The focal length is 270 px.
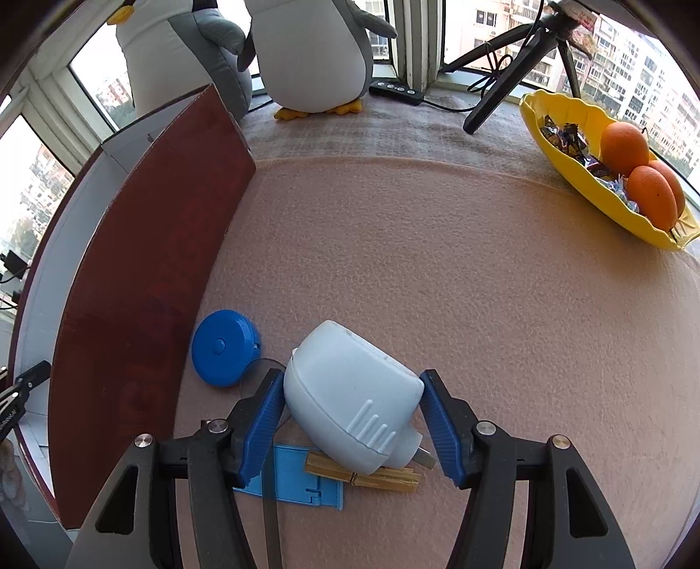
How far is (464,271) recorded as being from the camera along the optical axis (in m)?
0.17

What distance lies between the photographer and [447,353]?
0.492ft

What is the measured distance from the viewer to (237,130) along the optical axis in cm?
18.4

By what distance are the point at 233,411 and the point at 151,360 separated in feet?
0.32

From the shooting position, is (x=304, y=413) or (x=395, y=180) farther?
(x=395, y=180)

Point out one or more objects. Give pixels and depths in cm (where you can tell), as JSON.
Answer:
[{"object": "yellow fruit dish", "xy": [582, 145]}, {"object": "round blue tape measure", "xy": [223, 348], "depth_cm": 15.4}, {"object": "wooden clothespin", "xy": [362, 480], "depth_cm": 11.5}, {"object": "counter", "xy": [438, 263], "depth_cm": 17.1}]

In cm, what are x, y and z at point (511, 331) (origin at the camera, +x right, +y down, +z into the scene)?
(10.1, 1.8, 14.8)

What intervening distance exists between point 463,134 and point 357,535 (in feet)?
1.13

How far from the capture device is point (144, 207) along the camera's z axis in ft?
0.38

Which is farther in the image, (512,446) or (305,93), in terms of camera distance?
(305,93)

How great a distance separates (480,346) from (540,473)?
98 mm

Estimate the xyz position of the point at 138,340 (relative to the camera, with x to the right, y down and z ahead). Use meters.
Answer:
(-0.127, 0.022, 0.122)

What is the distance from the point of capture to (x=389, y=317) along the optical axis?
162 mm

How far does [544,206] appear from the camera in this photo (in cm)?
17.7

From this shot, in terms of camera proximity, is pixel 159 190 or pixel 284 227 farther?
pixel 284 227

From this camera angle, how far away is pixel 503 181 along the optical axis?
19.1 centimetres

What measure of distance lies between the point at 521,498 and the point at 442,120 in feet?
1.12

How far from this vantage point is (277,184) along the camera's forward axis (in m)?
0.22
